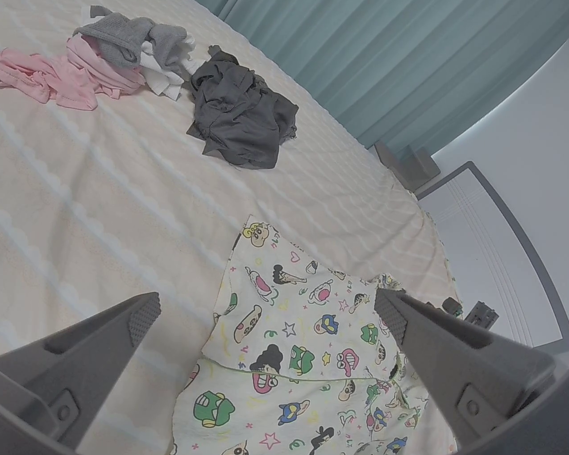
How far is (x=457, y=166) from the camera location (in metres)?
1.277

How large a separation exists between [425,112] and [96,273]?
182.9 cm

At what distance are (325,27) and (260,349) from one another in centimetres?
152.4

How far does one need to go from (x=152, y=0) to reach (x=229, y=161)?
82.8 centimetres

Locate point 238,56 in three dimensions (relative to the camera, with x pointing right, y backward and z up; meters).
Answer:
(-0.174, -0.721, 0.653)

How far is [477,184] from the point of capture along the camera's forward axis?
43.10 inches

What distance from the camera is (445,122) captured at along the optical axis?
135.0 cm

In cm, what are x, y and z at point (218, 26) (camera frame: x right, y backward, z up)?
(-29.5, -77.6, 91.5)

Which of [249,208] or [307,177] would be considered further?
[307,177]

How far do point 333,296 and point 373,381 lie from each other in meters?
0.192

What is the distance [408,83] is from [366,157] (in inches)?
25.50

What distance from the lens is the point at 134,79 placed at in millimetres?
306

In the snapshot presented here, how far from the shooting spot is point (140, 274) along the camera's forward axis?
24.5 centimetres

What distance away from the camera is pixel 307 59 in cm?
118.2

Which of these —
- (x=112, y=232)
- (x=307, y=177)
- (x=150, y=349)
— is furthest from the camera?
(x=307, y=177)

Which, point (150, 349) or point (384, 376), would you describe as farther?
point (384, 376)

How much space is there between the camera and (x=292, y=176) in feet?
1.877

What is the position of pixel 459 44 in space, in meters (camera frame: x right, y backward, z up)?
(1.122, -0.931, 1.052)

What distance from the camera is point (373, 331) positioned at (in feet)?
1.517

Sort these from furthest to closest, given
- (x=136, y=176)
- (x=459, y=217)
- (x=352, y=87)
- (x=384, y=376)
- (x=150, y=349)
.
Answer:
(x=352, y=87)
(x=459, y=217)
(x=384, y=376)
(x=136, y=176)
(x=150, y=349)

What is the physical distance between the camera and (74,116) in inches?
9.28

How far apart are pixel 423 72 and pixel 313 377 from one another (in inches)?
64.90

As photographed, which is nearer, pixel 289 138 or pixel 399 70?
pixel 289 138
